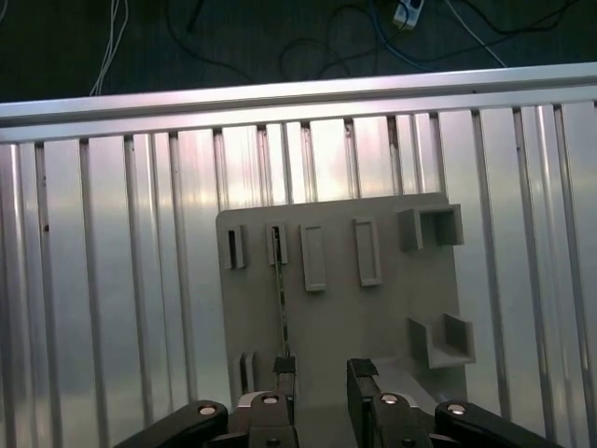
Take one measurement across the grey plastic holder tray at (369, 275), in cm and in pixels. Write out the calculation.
Real size ~ 20.5 cm
Edge pixels: (223, 313), (456, 292)
Size in the image = sqrt((456 - 223)**2 + (313 - 292)**2) = 234 px
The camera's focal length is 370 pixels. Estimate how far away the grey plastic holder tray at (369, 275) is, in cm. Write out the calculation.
Depth = focal length * real size / size in the image = 370 * 20.5 / 234 = 32.4 cm
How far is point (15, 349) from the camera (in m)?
0.318
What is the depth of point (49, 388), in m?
0.318
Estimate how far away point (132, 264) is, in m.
0.326
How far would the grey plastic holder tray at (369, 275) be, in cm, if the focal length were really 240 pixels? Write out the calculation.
Depth = focal length * real size / size in the image = 240 * 20.5 / 234 = 21.0 cm
